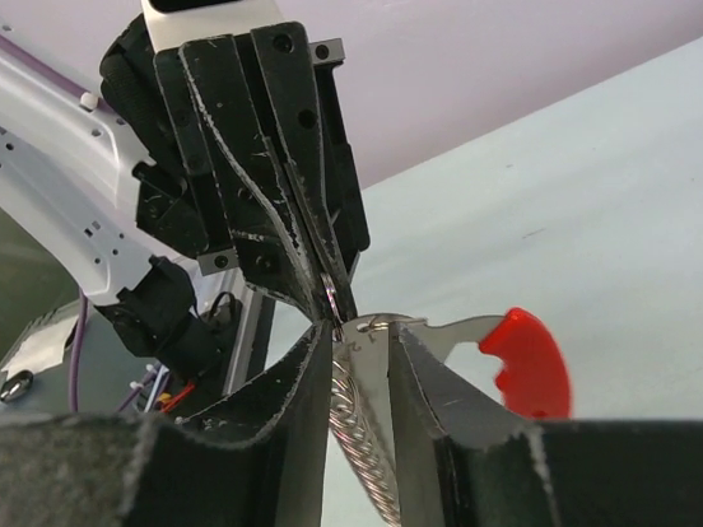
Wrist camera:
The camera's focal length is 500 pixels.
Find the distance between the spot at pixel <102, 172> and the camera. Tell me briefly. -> The spot at pixel <102, 172> sits about 33.8 cm away.
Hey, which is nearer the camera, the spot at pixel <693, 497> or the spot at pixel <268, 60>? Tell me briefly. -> The spot at pixel <693, 497>, it seems.
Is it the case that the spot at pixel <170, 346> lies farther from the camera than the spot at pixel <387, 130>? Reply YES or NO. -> NO
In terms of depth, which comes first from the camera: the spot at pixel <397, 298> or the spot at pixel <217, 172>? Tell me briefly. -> The spot at pixel <217, 172>, by the look of it.
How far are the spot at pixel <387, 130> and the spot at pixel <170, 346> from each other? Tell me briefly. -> Around 43.5 cm.
